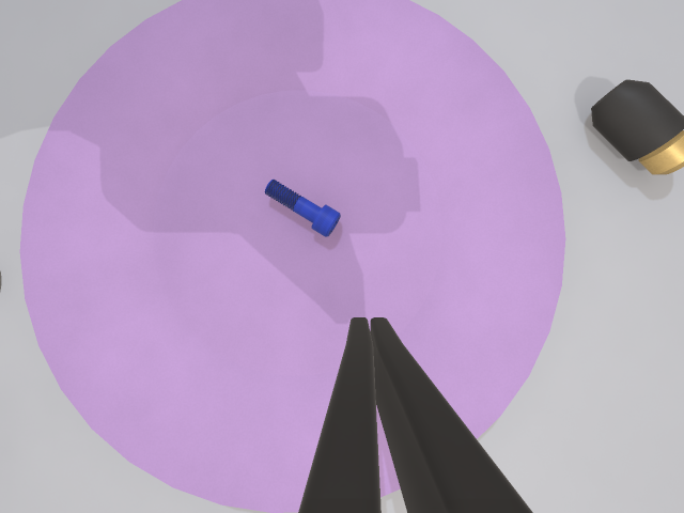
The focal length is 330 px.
Is it a move to the right to line the TCP up with the bolt?
[A] No
[B] Yes
Answer: A
How far sideways, vertically and forward or back is the plate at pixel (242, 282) from the tool tip?
[A] right: 55 millimeters, up: 16 millimeters, forward: 31 millimeters
[B] left: 55 millimeters, up: 16 millimeters, forward: 31 millimeters
Answer: B
Distance from the jaw tips to the plug along the approach axis?
[A] 33 millimeters
[B] 19 millimeters
[C] 104 millimeters
[D] 59 millimeters
Answer: A
I need to know whether pixel (630, 200) is less than 100 millimeters from the hand's fingertips.
[A] No
[B] Yes
Answer: A
what correction lines the end effector up with the plug? horizontal and vertical
[A] right: 118 millimeters, down: 83 millimeters
[B] right: 118 millimeters, up: 83 millimeters
[C] left: 118 millimeters, down: 83 millimeters
[D] left: 118 millimeters, up: 83 millimeters
Answer: B
Need to align with pixel (545, 93): what's my horizontal and vertical correction?
[A] right: 91 millimeters, down: 105 millimeters
[B] left: 91 millimeters, down: 105 millimeters
[C] left: 91 millimeters, up: 105 millimeters
[D] right: 91 millimeters, up: 105 millimeters
Answer: D
Where do I need to move, side to side and up and down, to be pointing at pixel (642, 129)?
[A] right: 119 millimeters, up: 82 millimeters
[B] left: 119 millimeters, up: 82 millimeters
[C] right: 119 millimeters, down: 82 millimeters
[D] left: 119 millimeters, down: 82 millimeters
Answer: A
